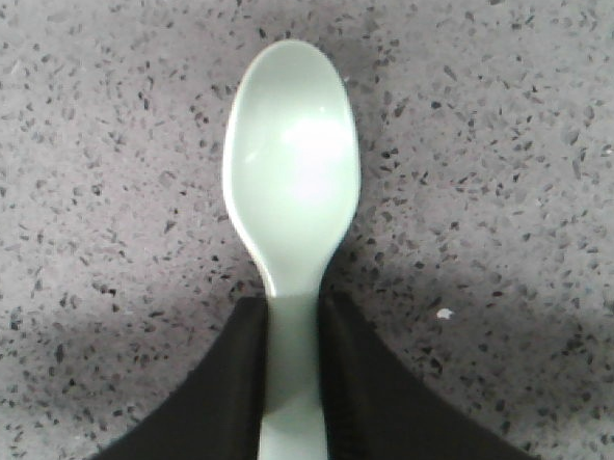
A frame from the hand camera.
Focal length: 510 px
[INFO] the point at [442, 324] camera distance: 5.1 inches
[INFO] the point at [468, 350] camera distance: 5.1 inches
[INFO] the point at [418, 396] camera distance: 3.1 inches
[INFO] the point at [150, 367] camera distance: 5.2 inches
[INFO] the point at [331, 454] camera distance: 4.2 inches
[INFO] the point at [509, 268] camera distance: 5.1 inches
